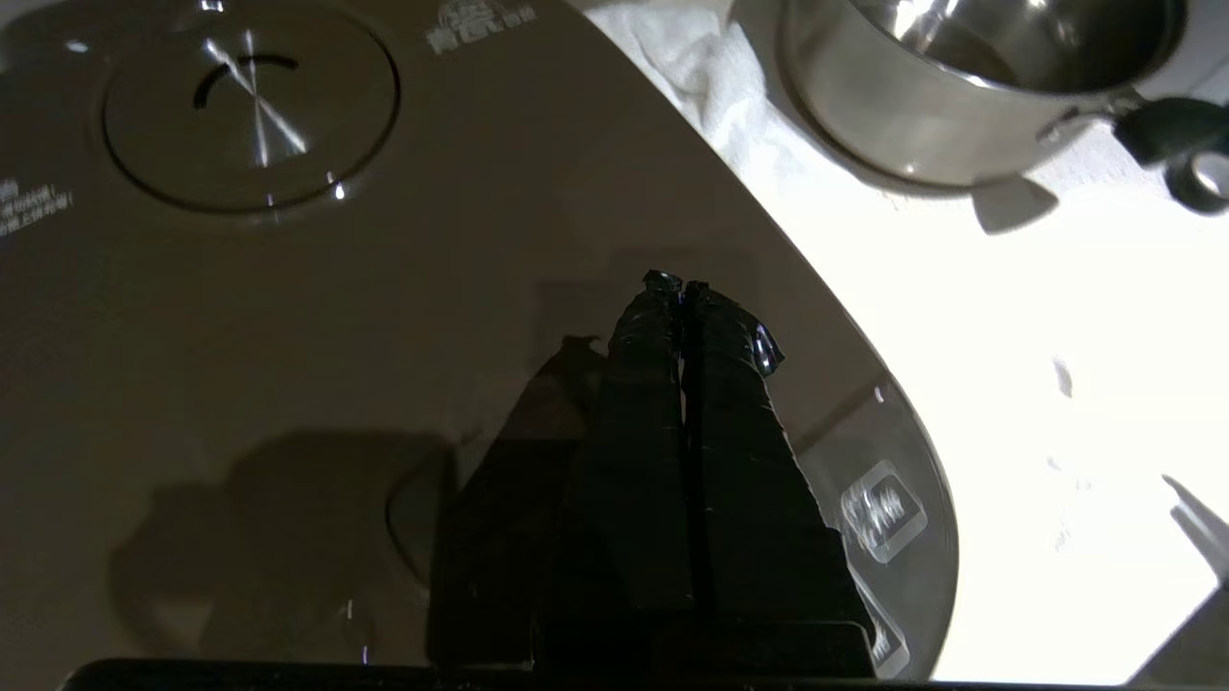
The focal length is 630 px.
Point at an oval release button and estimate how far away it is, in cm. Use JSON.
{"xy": [421, 514], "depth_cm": 16.1}
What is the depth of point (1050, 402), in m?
0.431
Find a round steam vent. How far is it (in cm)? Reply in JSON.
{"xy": [249, 106], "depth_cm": 20.1}
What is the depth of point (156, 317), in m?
0.175
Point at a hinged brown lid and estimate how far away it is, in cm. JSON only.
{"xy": [404, 316], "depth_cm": 18.0}
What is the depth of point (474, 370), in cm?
17.6
